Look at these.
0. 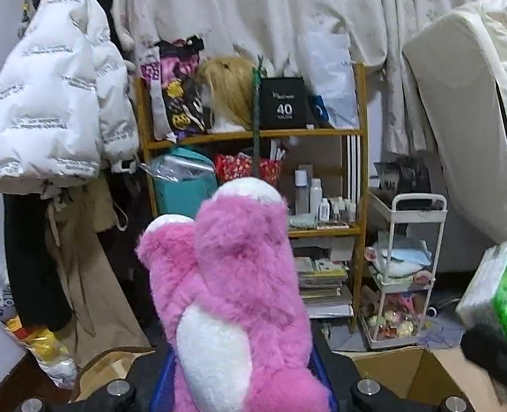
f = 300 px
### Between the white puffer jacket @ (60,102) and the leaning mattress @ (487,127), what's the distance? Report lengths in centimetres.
104.4

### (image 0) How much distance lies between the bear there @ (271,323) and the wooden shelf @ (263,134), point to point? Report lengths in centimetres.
84.6

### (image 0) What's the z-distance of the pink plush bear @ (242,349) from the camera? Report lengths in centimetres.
7.2

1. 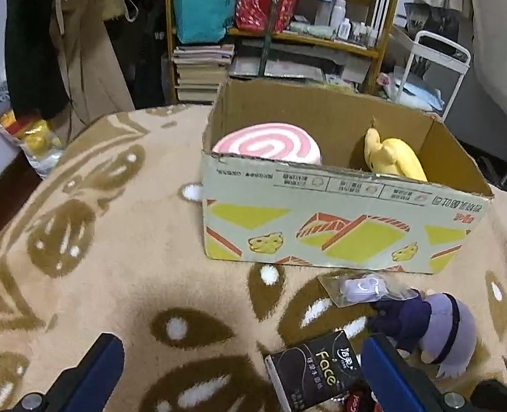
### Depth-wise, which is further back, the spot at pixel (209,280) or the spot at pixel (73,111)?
spot at pixel (73,111)

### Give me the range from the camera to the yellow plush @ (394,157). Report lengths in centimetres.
27.8

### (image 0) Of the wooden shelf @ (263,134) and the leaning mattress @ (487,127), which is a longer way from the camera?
wooden shelf

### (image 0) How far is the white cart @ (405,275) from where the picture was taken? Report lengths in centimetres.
83.2

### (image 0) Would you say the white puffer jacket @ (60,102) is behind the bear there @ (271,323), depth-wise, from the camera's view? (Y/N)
Y.

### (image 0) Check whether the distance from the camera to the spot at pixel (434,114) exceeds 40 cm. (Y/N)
Y.

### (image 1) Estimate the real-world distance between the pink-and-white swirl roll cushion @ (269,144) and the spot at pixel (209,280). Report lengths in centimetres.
12.1

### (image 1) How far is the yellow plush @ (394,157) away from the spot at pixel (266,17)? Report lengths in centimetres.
74.3

